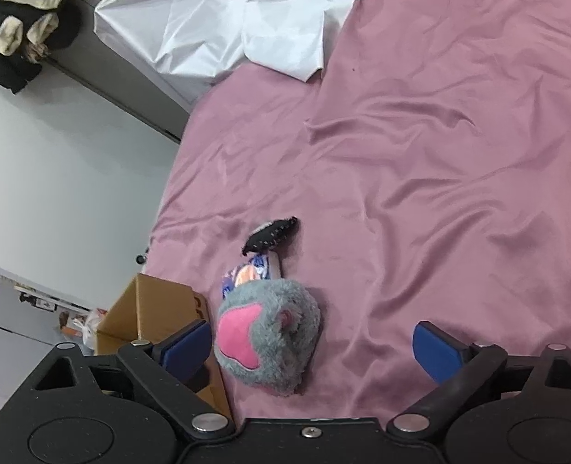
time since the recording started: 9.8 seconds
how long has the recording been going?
it's been going for 9.8 seconds.
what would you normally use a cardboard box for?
it's normally used for storing or carrying things.
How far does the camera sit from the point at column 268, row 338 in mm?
226 millimeters
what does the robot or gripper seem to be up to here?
it looks like it's reaching in to pick up one of the items, maybe to put it in a box.
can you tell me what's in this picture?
a gripper with blue tips is over a pink cloth surface with a fuzzy grey and pink item, an open cardboard box and a few other small things on it.
